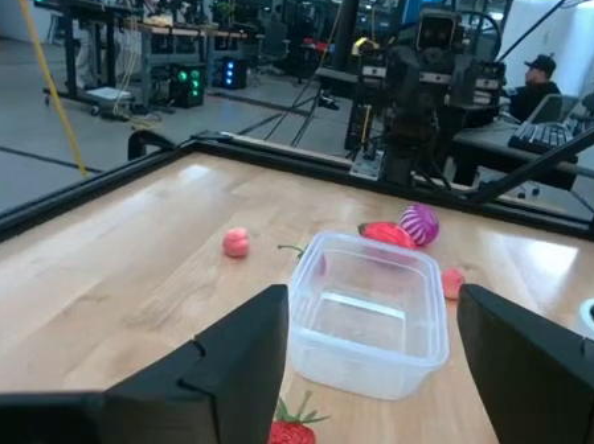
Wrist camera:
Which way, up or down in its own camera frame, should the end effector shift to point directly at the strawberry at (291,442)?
Down

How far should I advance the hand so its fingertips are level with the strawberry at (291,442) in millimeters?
89 millimetres

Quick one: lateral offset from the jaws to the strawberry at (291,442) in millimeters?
37 millimetres to the left

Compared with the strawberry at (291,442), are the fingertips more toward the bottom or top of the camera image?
Top

